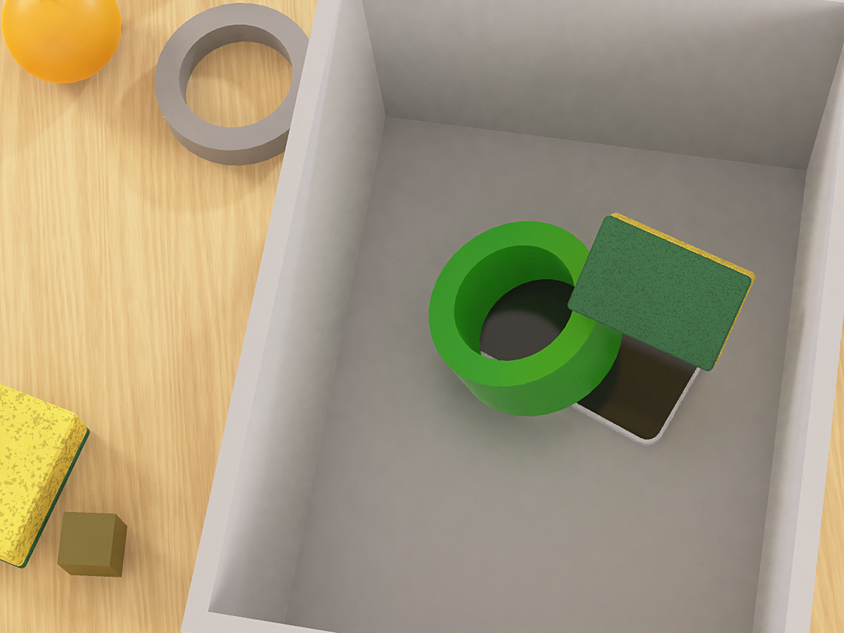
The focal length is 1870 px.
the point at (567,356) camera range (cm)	109.0
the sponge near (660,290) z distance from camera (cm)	105.6
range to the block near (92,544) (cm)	112.9
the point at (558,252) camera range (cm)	112.1
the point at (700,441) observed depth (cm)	115.3
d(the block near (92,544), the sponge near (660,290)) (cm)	37.3
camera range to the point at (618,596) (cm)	112.4
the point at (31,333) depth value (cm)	121.3
